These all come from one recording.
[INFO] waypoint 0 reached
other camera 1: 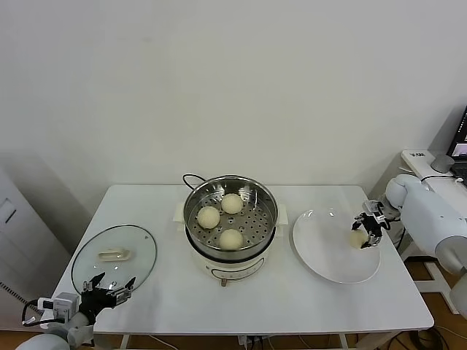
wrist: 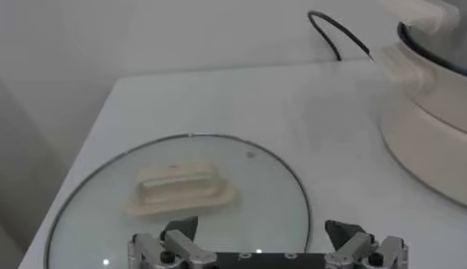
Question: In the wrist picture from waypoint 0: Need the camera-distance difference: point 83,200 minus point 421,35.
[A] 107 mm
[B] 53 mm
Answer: [B] 53 mm

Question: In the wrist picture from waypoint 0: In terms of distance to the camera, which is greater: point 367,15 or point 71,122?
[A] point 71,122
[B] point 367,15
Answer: [A] point 71,122

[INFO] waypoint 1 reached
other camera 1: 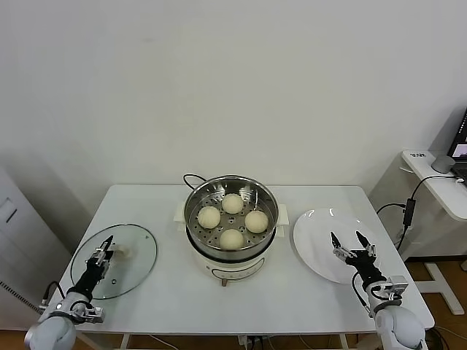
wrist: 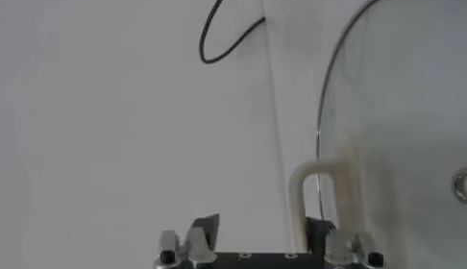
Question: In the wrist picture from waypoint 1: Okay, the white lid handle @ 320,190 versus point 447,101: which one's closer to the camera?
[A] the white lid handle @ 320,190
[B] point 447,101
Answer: [B] point 447,101

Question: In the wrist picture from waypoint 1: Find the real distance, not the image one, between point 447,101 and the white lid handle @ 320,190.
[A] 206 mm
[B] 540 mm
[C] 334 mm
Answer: [A] 206 mm

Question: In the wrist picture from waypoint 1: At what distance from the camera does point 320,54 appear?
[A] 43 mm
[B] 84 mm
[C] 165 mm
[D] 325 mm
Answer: [D] 325 mm

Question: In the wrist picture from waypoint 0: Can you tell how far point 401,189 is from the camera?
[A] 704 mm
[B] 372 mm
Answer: [B] 372 mm

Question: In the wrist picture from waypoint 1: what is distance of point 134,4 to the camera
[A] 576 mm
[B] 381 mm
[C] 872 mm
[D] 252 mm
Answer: [A] 576 mm

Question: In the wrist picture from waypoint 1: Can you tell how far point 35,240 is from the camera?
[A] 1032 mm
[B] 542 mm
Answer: [B] 542 mm

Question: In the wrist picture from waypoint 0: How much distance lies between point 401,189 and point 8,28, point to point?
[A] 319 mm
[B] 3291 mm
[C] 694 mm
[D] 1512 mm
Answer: [C] 694 mm

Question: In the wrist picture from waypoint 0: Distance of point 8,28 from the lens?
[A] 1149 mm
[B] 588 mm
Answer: [B] 588 mm

